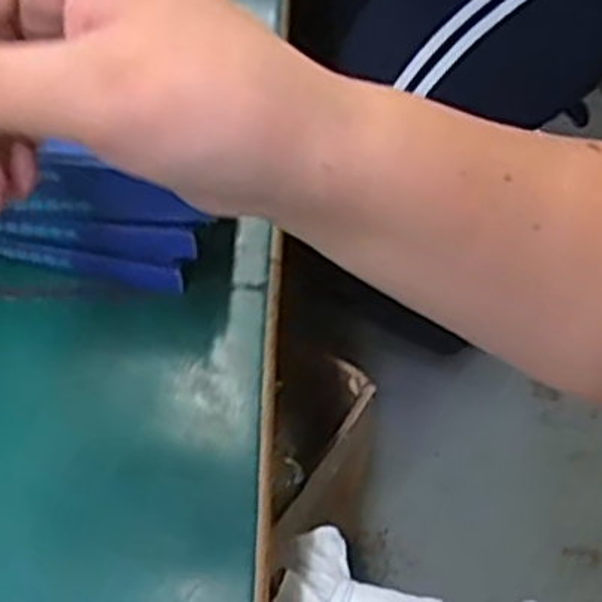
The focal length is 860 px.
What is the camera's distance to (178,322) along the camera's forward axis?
0.401 metres

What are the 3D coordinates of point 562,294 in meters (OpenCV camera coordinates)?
(0.086, 0.000, 0.299)

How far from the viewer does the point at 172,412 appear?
372mm

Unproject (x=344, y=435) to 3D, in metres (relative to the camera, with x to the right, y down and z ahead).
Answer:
(0.040, 0.126, 0.790)

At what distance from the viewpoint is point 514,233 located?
0.287 m

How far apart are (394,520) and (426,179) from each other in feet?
2.911

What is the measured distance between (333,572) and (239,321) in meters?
0.176

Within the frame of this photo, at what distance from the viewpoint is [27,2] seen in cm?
23.9

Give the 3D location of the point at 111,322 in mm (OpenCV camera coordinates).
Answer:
(-89, 11, 402)

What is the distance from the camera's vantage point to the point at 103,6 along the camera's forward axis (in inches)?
9.21

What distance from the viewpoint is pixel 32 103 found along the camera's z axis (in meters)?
0.227

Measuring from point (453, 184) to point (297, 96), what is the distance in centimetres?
5.7

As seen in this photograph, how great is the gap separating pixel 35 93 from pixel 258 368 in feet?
0.608

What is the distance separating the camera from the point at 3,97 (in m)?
0.226

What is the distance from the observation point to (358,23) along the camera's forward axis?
3.678 feet

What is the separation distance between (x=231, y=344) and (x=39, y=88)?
18.5cm

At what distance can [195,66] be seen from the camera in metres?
0.233
